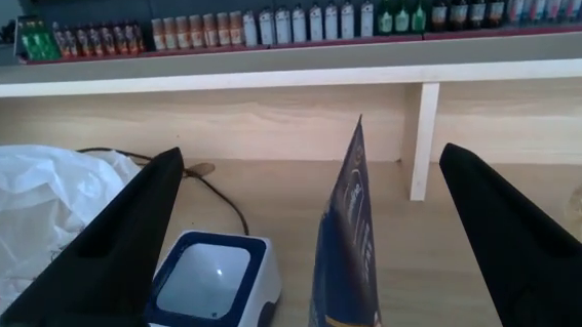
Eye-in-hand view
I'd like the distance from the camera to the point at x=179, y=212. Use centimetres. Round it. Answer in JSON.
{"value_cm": 47}

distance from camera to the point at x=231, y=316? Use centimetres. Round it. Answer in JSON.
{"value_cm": 25}

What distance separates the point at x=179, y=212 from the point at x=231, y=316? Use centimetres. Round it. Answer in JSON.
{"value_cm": 25}

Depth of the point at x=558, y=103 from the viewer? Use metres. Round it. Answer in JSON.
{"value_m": 0.42}

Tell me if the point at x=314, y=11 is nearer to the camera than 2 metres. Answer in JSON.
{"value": true}

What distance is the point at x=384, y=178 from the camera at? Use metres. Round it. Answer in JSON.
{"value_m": 0.48}

